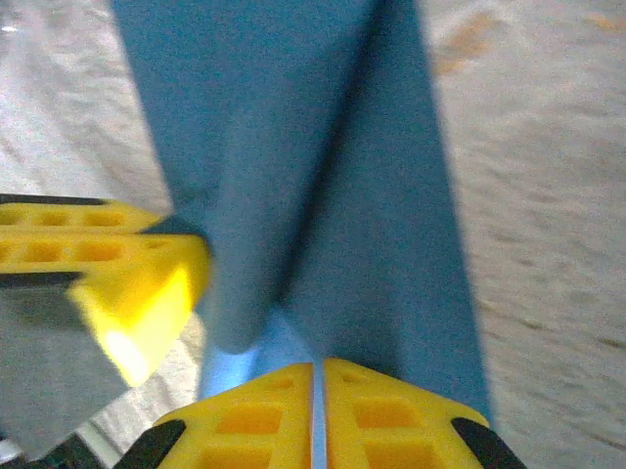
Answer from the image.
The horizontal and vertical correction to target the thin dark blue paper sheet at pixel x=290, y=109 is 1 cm to the left and 6 cm up.
The distance from the camera to the thin dark blue paper sheet comes out to 8 cm.
